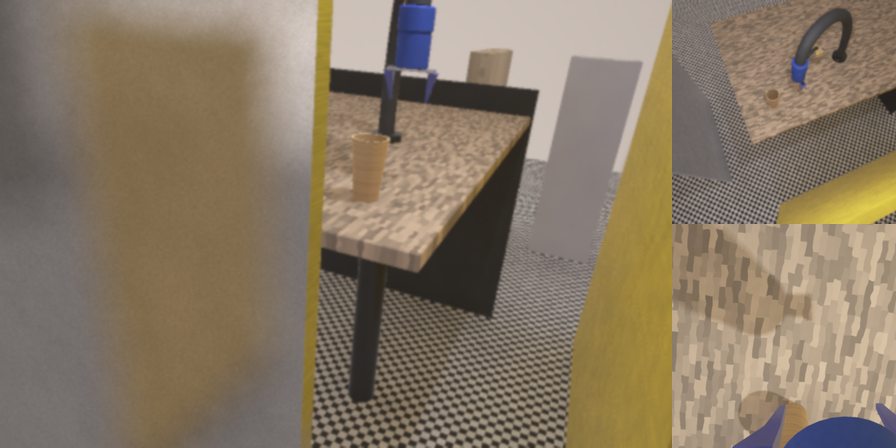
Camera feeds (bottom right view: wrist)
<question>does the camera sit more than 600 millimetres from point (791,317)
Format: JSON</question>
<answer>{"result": false}</answer>
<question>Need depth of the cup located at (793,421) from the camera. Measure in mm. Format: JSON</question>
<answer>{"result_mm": 285}</answer>
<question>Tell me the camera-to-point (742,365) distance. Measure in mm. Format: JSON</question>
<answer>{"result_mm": 339}</answer>
